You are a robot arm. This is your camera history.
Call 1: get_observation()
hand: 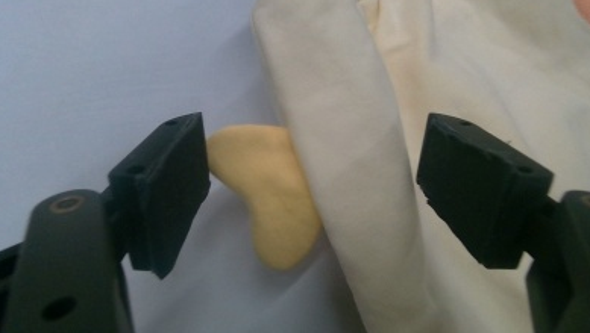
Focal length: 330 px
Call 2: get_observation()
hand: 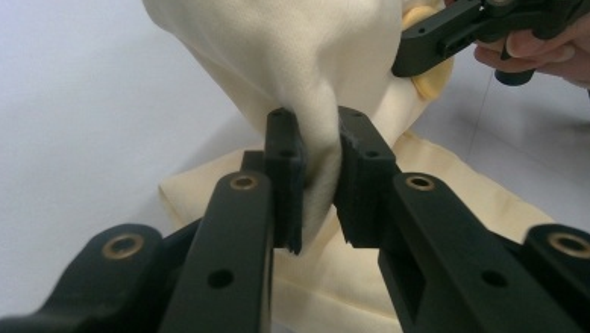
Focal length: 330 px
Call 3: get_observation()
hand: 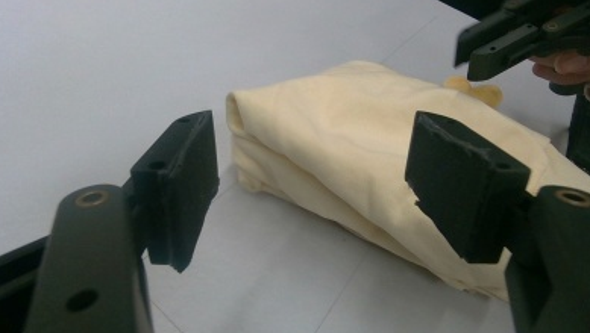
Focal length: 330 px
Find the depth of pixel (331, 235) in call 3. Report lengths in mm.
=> 208 millimetres
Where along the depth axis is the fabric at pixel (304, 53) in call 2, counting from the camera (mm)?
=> 92 millimetres
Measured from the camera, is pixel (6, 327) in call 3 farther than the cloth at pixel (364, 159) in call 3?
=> no
